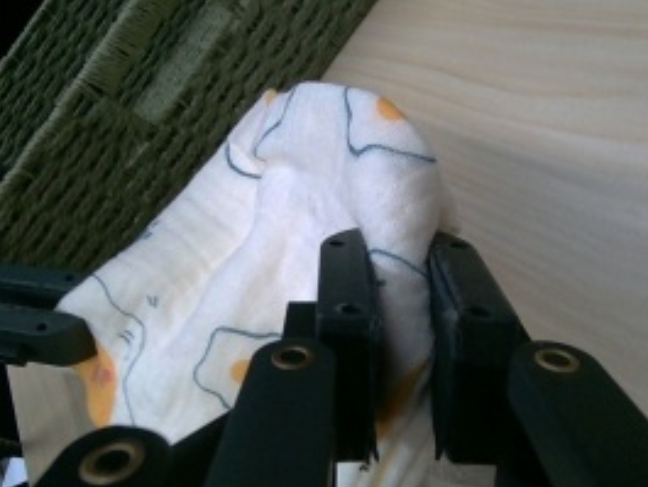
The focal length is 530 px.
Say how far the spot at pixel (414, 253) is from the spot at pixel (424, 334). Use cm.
Approx. 1.5 centimetres.
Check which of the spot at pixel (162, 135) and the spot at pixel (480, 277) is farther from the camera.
The spot at pixel (162, 135).
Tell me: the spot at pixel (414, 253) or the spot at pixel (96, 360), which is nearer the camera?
The spot at pixel (414, 253).
